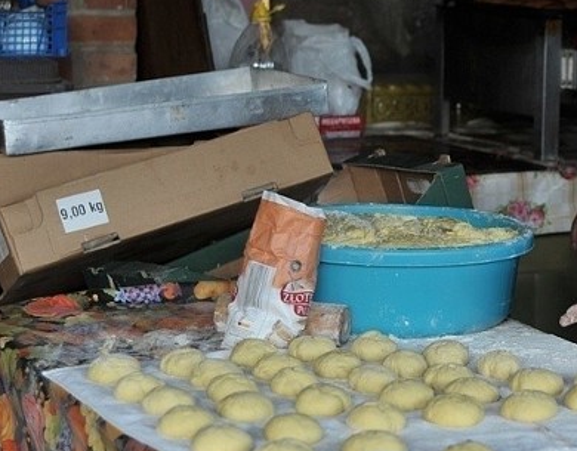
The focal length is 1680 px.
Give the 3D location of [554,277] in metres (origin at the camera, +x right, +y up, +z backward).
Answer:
(0.72, -0.14, -4.56)

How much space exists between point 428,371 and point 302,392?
22 cm

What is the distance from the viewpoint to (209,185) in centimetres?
322

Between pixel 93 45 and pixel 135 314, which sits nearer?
pixel 135 314

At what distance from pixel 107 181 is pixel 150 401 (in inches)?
31.1

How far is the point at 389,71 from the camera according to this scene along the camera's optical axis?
208 inches

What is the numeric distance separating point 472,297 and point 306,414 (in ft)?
1.85

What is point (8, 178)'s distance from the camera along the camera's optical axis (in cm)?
324

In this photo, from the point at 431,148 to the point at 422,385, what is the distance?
242 cm

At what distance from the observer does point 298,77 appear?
383 cm

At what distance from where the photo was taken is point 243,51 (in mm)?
4720

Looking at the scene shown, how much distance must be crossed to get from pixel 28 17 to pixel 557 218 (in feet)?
4.96

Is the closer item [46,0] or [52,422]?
[52,422]

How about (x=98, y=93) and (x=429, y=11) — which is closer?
(x=98, y=93)

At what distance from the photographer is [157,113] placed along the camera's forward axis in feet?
11.0

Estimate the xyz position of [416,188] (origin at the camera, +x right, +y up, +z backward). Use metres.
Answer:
(0.28, 0.08, -3.67)

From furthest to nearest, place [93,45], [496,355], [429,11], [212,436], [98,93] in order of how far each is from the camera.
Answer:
[429,11] → [93,45] → [98,93] → [496,355] → [212,436]

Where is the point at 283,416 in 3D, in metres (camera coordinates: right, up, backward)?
(-0.01, -0.26, -2.30)

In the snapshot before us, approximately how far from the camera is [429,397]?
7.99 ft

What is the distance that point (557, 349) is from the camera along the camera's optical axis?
9.03 ft

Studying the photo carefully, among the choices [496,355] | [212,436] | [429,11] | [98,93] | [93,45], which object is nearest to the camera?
[212,436]

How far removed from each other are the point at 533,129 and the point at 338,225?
78.6 inches

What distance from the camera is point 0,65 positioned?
4.00 m
